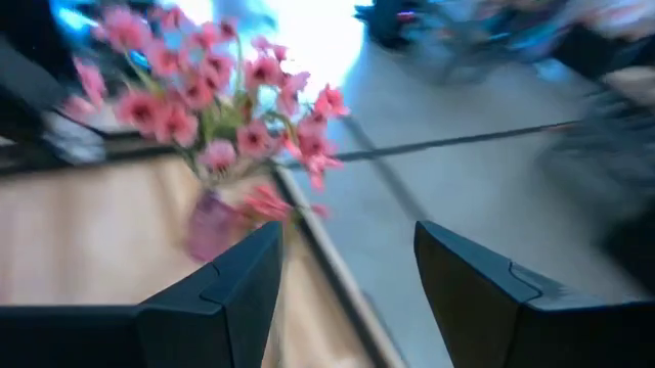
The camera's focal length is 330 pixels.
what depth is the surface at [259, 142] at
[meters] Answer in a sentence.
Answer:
In this image, the depth of the surface at [259, 142] is roughly 0.290 meters.
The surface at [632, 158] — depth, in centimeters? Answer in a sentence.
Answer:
In this image, the depth of the surface at [632, 158] is roughly 212.0 centimeters.
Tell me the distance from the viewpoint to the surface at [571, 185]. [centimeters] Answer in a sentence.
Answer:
The distance from the camera to the surface at [571, 185] is 257.1 centimeters.
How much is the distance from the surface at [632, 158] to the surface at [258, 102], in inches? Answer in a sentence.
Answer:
The segment joining the surface at [632, 158] and the surface at [258, 102] has a length of 108.3 inches.
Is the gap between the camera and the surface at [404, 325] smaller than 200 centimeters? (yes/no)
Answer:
Yes.
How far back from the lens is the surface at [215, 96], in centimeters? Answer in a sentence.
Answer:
From the lens, the surface at [215, 96] is about 25.9 centimeters away.
